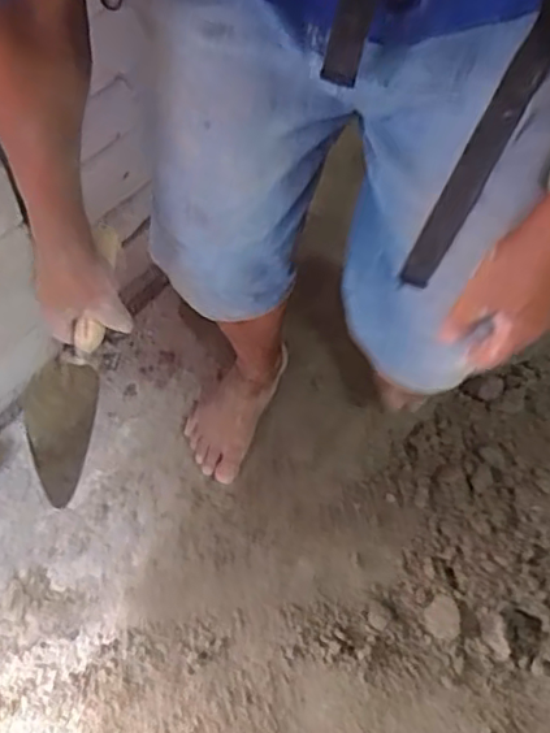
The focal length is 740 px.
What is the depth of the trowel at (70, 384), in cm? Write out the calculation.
Opposite edges: (100, 225), (59, 508)
Real size ≈ 29.2 cm
Size in the image = √((100 − 59)² + (508 − 225)²) = 286 px
Distance = focal length × real size ÷ size in the image = 740 × 29.2 ÷ 286 = 75.6 cm
